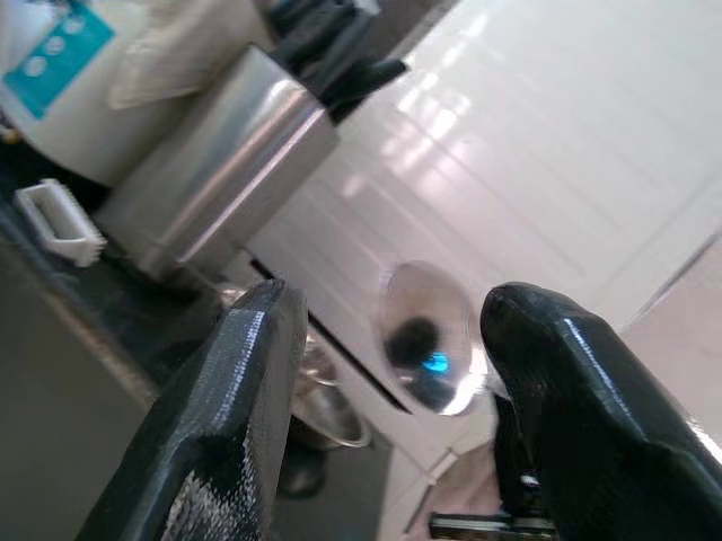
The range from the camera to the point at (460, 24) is 74.2 centimetres.
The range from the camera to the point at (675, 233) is 66.7 centimetres.
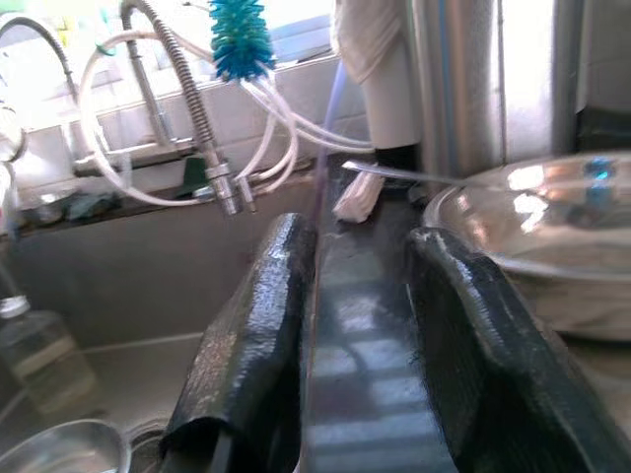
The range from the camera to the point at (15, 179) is 59.3 centimetres.
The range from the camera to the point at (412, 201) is 33.8 centimetres.
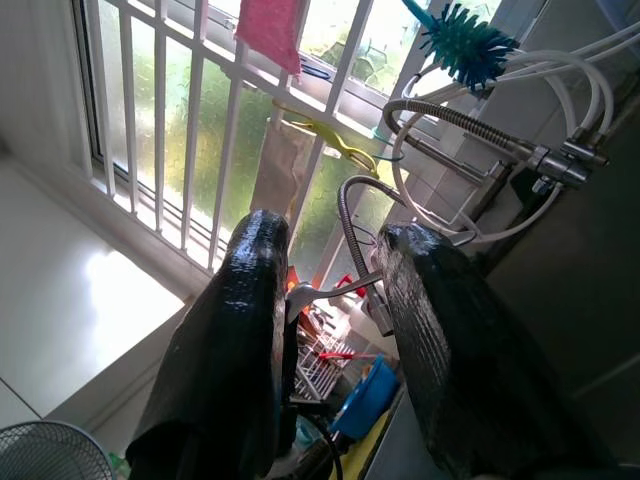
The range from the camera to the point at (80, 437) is 75.8 centimetres.
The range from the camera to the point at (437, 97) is 45.2 centimetres.
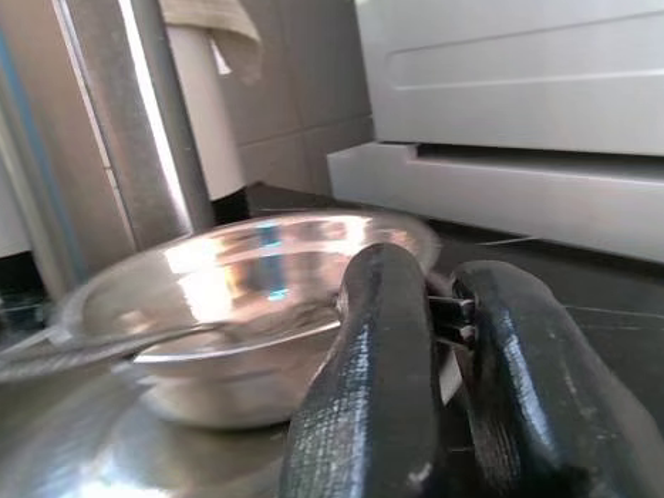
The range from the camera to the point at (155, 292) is 29.2 centimetres.
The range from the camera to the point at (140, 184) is 34.2 centimetres.
